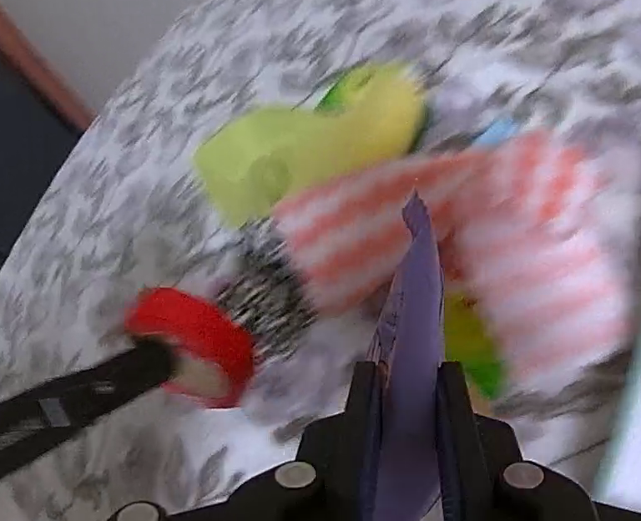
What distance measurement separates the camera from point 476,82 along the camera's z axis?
32.4 centimetres

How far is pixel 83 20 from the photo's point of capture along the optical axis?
3.454ft

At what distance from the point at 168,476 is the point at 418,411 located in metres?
0.253

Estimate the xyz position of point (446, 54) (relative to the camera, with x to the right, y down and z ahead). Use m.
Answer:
(0.093, -0.159, 0.364)

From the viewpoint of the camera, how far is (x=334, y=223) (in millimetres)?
210

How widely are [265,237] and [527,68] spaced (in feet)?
0.682

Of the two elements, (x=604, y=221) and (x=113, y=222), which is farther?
(x=113, y=222)

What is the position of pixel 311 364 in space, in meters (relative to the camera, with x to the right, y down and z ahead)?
(-0.006, 0.059, 0.288)

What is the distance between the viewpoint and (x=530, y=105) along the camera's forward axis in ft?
0.967

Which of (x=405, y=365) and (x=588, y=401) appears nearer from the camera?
(x=405, y=365)

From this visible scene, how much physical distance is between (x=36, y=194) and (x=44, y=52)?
0.428 m

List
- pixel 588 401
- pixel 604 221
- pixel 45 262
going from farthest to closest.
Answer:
pixel 45 262 → pixel 604 221 → pixel 588 401

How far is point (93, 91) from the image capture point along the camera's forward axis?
54.42 inches

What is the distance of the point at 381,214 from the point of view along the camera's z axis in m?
0.207

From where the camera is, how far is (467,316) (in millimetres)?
224

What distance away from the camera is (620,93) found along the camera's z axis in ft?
0.859

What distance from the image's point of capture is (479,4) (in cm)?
37.7

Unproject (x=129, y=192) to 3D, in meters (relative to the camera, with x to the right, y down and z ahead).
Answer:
(-0.206, -0.070, 0.520)

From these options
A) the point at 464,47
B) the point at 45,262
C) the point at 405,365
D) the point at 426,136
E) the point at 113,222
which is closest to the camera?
the point at 405,365

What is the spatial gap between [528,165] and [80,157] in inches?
25.63

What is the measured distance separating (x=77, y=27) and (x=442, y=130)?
1.149 meters

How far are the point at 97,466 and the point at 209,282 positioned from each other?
0.555ft

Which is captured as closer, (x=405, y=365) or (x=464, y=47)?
(x=405, y=365)
